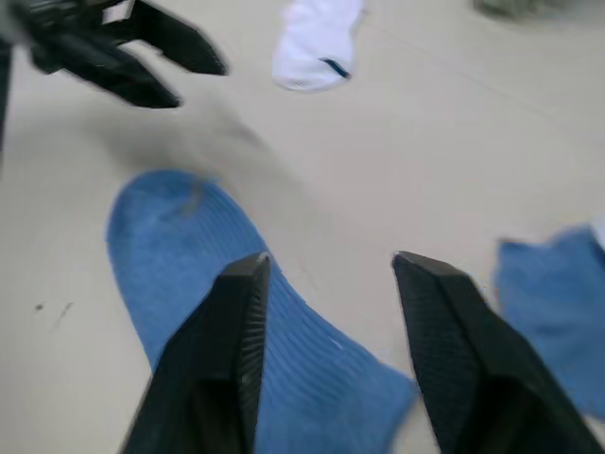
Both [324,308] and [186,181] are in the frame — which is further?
[186,181]

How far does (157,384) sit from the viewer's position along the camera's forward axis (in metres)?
0.060

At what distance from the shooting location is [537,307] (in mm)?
170

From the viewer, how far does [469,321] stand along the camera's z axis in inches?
2.56

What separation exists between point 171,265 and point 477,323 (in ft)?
0.560

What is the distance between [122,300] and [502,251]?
0.208 m

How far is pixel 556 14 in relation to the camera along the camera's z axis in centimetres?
38.0

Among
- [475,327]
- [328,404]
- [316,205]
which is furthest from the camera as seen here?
[316,205]

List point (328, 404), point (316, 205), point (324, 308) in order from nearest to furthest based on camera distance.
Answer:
point (328, 404) → point (324, 308) → point (316, 205)

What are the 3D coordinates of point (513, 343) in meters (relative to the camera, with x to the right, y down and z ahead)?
(0.036, 0.020, 0.061)

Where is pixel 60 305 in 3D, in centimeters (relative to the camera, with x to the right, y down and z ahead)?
(-13.1, 4.2, 19.9)

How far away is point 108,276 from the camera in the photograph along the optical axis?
8.22 inches

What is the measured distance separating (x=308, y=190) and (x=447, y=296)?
17.5 centimetres

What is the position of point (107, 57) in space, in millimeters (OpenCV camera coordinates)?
(-104, -92, 196)

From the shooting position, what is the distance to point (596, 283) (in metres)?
0.177

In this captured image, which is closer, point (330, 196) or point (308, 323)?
point (308, 323)

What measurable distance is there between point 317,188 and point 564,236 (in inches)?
5.61

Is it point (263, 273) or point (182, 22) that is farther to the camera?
point (182, 22)

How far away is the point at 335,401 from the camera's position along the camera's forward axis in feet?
0.500

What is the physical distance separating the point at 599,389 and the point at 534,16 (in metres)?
0.402

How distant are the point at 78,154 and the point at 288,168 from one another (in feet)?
0.560

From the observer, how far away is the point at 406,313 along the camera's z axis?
9.2 cm

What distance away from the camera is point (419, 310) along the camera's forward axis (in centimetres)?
8.3
